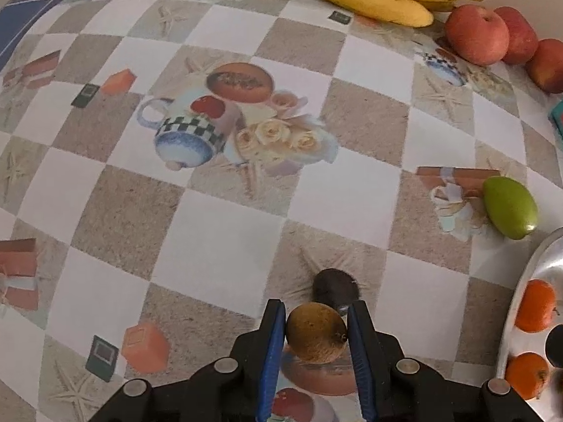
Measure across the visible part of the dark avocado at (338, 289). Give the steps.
True span ≈ 2.7 cm
Edges: (312, 279), (359, 298)
Span in pixels = sqrt((359 - 312)^2 + (298 - 279)^2) = 51 px
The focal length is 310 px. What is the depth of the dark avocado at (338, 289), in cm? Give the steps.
Depth = focal length * true span / span in pixels = 310 * 2.7 / 51 = 16.4 cm
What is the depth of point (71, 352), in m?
0.131
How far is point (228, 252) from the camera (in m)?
0.170
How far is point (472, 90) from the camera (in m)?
0.248
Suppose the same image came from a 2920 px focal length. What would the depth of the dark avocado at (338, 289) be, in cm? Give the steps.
Depth = focal length * true span / span in pixels = 2920 * 2.7 / 51 = 154.6 cm
